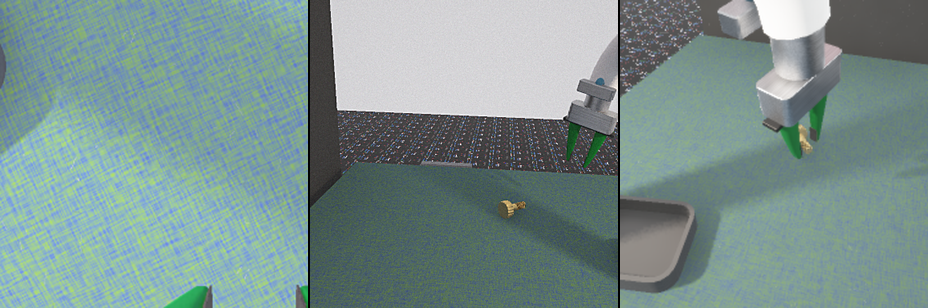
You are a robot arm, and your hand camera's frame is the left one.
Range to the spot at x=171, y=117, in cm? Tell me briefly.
Roughly 27.9 cm from the viewpoint.
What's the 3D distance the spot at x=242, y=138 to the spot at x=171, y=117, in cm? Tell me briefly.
Roughly 4.6 cm in a straight line.
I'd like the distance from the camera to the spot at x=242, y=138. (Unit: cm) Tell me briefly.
27.9 cm or so.
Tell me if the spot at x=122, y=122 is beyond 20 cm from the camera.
yes
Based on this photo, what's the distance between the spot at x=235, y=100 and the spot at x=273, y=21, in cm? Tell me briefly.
Just about 5.8 cm.
